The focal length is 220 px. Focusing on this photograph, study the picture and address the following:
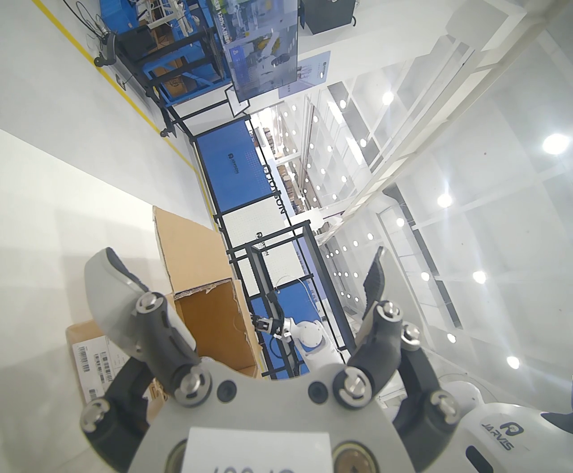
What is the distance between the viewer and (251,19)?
1858 mm

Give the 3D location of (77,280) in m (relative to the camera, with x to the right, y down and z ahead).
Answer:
(-0.294, 0.060, 0.306)

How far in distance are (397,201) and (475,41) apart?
10.852 ft

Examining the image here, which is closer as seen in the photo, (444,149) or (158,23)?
(158,23)

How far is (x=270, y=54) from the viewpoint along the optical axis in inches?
88.74

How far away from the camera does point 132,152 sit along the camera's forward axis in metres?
1.839

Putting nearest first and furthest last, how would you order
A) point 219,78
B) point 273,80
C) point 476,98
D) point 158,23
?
point 158,23
point 273,80
point 219,78
point 476,98

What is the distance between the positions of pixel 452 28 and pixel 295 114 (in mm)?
3056

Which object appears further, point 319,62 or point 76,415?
point 319,62

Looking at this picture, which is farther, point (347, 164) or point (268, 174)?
point (347, 164)

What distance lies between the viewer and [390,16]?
299.6 centimetres

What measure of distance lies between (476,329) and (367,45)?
5856 millimetres

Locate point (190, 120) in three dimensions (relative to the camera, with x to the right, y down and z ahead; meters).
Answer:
(-1.393, -1.992, 3.498)

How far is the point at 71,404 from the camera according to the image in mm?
230

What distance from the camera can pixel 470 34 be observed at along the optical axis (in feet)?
9.861

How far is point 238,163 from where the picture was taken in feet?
11.963

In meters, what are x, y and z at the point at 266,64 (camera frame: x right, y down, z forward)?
(-0.086, -1.996, 2.351)

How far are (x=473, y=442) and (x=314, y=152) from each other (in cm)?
581.8

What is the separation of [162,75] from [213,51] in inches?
30.91

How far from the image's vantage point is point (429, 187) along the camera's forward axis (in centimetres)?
456.9

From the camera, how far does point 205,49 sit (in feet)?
6.784

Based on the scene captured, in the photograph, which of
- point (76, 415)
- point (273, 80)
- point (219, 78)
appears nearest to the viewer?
point (76, 415)

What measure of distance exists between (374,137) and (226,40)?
3863 mm
